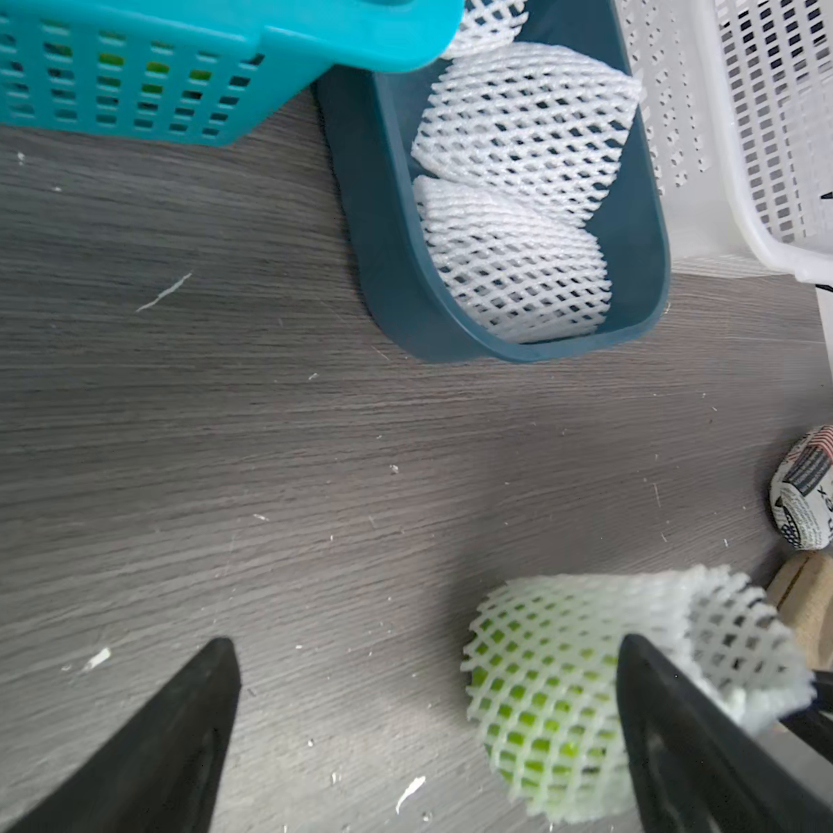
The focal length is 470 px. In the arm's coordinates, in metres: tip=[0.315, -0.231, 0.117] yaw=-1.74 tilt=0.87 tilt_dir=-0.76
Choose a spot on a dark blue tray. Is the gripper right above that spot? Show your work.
Dark blue tray: pixel (371, 105)
Where the gripper would land: (274, 594)
Gap right in the picture: about 0.005 m
Gap up in the picture: about 0.157 m
Picture right, in the arm's axes = (cos(yaw), sin(yaw)) = (cos(-1.74), sin(-1.74)) = (-0.168, -0.986)
Picture up, in the arm's axes = (-sin(yaw), cos(yaw)) = (0.986, -0.168)
Move = gap right * picture right + gap up * picture up = 0.005 * (-0.168, -0.986) + 0.157 * (0.986, -0.168) = (0.154, -0.031) m
New position = tip + move = (0.315, -0.231) + (0.154, -0.031) = (0.469, -0.262) m
Length of the move = sqrt(0.154^2 + (-0.031)^2) = 0.157 m
Lined up (within 0.02 m)? 0.157 >= 0.02, so no
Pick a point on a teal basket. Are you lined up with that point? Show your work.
Teal basket: pixel (181, 71)
Where the gripper would land: (274, 594)
Gap right in the picture: about -0.052 m
Gap up in the picture: about 0.138 m
Picture right, in the arm's axes = (cos(yaw), sin(yaw)) = (cos(-1.74), sin(-1.74)) = (-0.168, -0.986)
Picture up, in the arm's axes = (-sin(yaw), cos(yaw)) = (0.986, -0.168)
Move = gap right * picture right + gap up * picture up = -0.052 * (-0.168, -0.986) + 0.138 * (0.986, -0.168) = (0.145, 0.028) m
New position = tip + move = (0.315, -0.231) + (0.145, 0.028) = (0.460, -0.203) m
Length of the move = sqrt(0.145^2 + 0.028^2) = 0.148 m
Lined up (within 0.02 m)? 0.148 >= 0.02, so no
